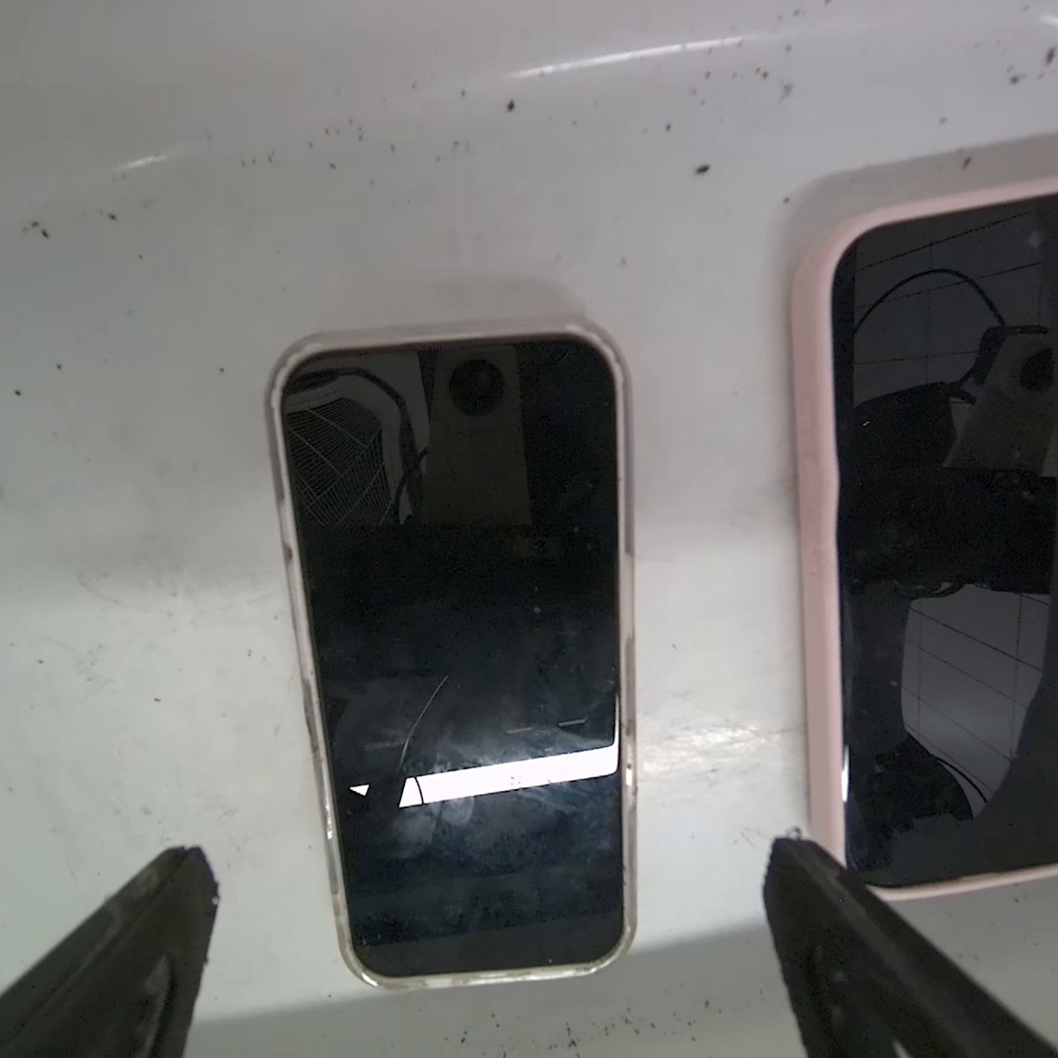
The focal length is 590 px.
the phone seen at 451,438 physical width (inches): 3.0
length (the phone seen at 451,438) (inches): 6.2
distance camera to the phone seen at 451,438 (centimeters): 12.7
